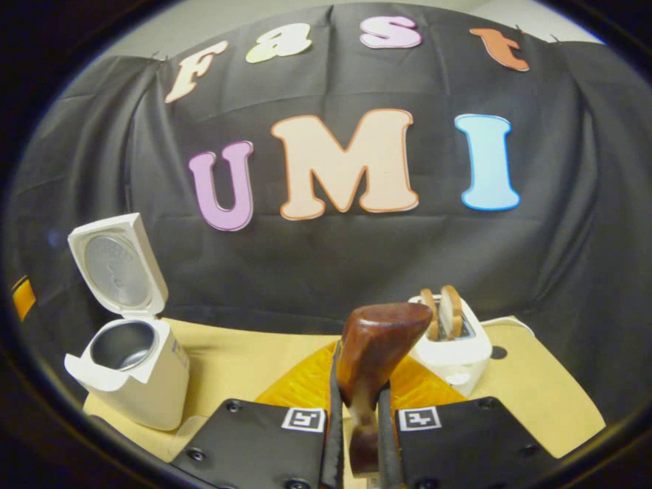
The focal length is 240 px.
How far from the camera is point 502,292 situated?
0.58 m

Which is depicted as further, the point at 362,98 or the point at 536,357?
the point at 362,98

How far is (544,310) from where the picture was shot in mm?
510

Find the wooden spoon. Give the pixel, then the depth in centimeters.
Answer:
(371, 360), 7.8 centimeters

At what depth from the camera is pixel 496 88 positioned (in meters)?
0.45

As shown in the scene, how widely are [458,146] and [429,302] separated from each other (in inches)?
20.11

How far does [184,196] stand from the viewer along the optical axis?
74.5 cm

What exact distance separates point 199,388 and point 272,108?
86.6 cm

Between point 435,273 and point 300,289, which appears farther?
point 300,289

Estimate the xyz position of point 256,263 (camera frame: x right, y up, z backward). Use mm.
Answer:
(-233, -69, -757)

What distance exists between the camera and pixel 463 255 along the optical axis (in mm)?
602

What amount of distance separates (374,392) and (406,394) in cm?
1.5

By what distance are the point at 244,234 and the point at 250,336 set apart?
0.36 m

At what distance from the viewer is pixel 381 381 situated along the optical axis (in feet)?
0.27

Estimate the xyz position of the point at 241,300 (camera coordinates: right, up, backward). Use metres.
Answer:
(-0.316, -0.230, -0.810)

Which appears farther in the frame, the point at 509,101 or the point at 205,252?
the point at 205,252

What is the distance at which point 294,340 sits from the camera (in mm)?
585

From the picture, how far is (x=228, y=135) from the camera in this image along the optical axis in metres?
0.65
